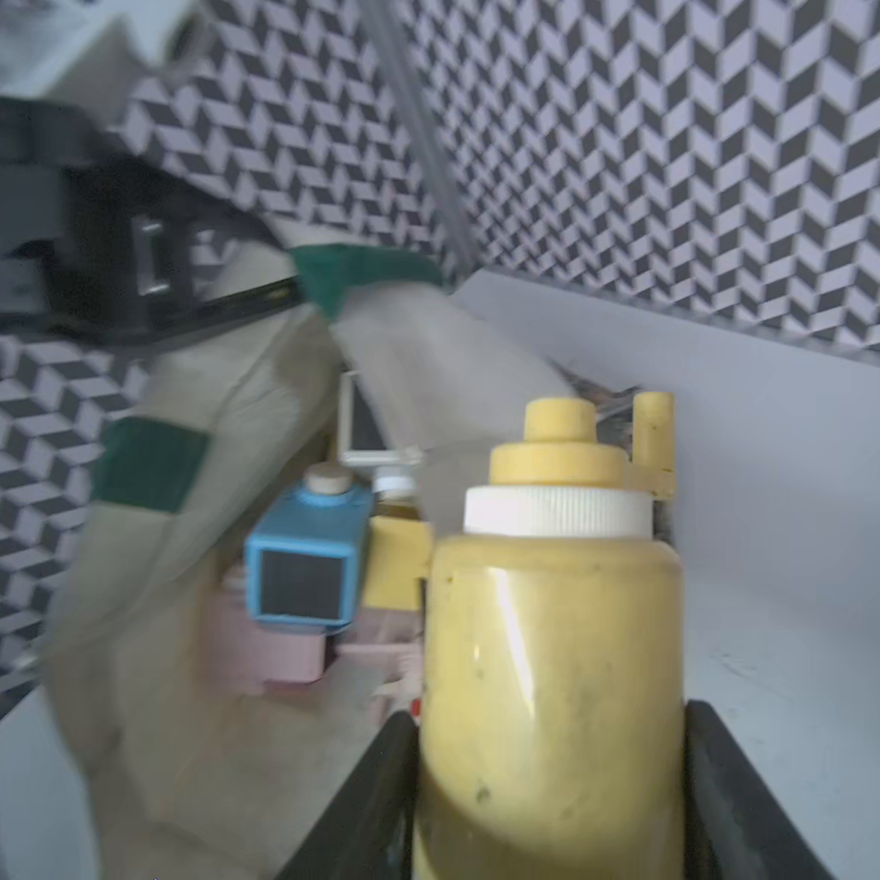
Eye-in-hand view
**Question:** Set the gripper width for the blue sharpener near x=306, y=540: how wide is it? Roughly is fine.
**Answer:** About 6 cm

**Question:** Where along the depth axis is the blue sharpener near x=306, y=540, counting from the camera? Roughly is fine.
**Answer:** About 26 cm

